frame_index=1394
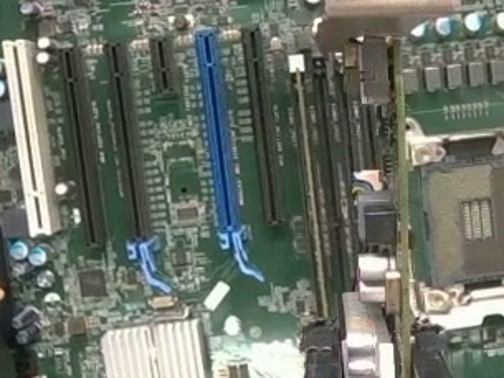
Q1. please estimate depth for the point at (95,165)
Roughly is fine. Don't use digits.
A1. twelve inches

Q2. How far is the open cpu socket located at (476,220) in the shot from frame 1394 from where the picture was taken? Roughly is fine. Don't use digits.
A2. twelve inches

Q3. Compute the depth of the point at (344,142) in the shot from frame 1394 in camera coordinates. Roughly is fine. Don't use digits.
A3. twelve inches

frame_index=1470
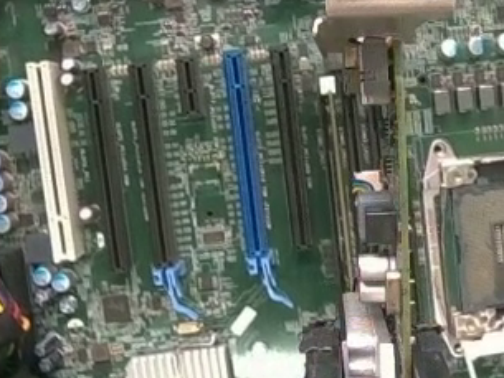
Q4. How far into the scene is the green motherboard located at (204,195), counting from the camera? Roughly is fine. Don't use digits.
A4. twelve inches

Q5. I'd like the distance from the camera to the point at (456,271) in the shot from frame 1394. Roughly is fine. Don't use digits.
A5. twelve inches

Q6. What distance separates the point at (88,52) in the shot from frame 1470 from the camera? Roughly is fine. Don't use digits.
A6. eleven inches

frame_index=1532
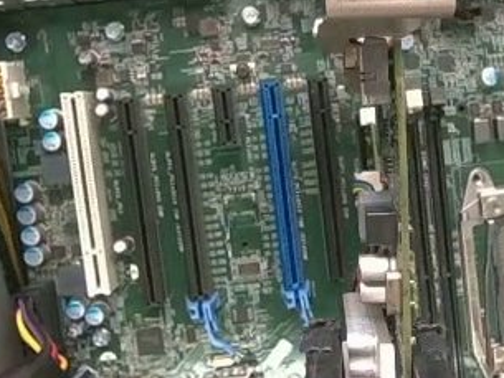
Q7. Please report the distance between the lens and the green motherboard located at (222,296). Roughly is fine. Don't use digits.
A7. twelve inches

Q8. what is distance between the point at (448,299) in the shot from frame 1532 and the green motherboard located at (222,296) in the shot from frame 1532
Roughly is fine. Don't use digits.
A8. four inches

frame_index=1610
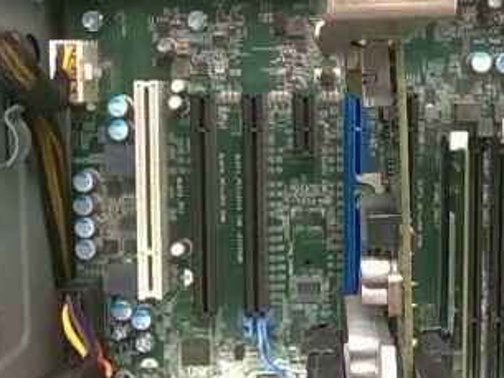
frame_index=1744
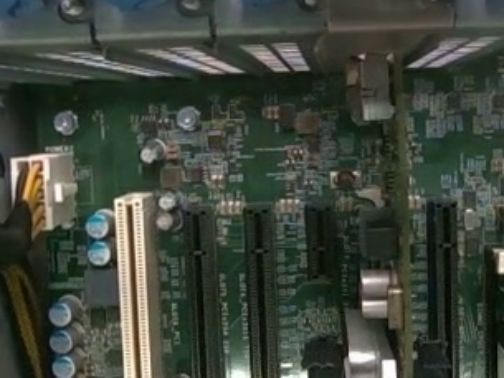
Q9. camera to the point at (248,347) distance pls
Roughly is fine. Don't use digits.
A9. nine inches

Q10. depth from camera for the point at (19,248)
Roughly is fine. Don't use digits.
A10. seven inches

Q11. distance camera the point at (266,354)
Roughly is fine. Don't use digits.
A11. nine inches

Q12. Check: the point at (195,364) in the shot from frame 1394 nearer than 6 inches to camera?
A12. nope

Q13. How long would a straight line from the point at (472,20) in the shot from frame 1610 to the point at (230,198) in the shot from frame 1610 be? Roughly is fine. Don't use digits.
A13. five inches

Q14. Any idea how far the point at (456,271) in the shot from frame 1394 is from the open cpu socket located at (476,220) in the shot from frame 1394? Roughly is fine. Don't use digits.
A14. one inch

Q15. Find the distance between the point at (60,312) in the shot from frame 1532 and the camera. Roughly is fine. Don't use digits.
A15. twelve inches

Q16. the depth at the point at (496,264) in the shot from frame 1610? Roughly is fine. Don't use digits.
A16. ten inches

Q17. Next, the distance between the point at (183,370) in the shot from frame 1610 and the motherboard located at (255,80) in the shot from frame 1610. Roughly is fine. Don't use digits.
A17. five inches

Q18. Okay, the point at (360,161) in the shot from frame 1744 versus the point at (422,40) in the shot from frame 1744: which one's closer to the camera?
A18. the point at (422,40) in the shot from frame 1744

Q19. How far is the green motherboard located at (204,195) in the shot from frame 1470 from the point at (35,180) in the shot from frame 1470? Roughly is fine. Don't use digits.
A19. three inches

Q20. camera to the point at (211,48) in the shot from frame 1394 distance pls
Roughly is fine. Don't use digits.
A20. twelve inches

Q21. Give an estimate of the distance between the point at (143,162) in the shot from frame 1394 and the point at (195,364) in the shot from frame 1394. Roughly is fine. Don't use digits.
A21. four inches

